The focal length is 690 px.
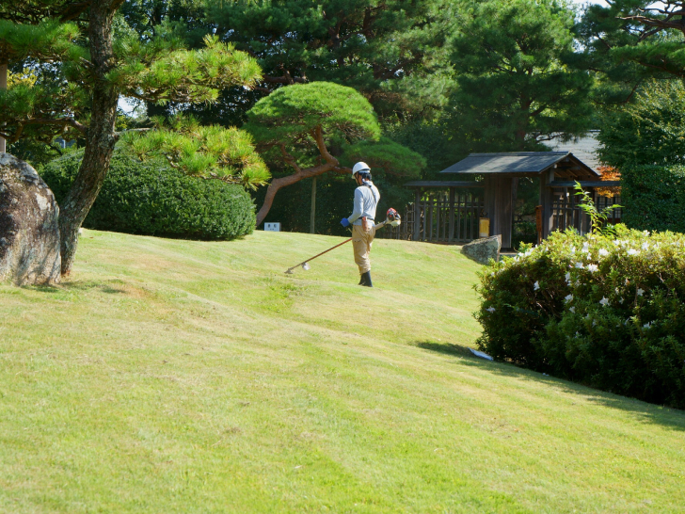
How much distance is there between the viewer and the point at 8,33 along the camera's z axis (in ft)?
20.8

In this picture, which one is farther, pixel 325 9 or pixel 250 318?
pixel 325 9

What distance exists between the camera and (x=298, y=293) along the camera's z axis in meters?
9.40

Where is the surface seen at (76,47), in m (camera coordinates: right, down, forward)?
(-2.57, -2.02, 6.73)

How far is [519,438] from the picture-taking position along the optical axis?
168 inches

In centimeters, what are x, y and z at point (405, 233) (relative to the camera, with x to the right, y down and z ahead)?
(205, -76, 2273)

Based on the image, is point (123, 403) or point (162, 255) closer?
point (123, 403)

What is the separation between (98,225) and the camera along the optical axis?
541 inches

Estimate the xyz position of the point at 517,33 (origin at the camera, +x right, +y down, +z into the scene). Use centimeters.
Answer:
(553, -704, 2182)

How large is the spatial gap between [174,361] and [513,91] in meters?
19.4

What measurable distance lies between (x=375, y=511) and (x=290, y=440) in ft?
2.66

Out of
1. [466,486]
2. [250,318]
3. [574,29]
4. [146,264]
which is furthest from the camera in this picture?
[574,29]

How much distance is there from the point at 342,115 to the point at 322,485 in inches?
620

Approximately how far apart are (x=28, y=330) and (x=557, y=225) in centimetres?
1765

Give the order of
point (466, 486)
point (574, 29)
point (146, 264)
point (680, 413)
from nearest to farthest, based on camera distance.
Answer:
point (466, 486) → point (680, 413) → point (146, 264) → point (574, 29)

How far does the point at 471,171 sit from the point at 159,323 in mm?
15273

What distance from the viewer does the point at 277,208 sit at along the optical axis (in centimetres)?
2455

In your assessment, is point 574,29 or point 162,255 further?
point 574,29

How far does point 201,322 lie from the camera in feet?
21.7

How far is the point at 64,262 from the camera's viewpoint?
759cm

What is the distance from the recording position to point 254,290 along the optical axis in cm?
933

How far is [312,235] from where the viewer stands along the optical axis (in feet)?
59.0

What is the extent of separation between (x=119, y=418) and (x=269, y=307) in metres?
4.49
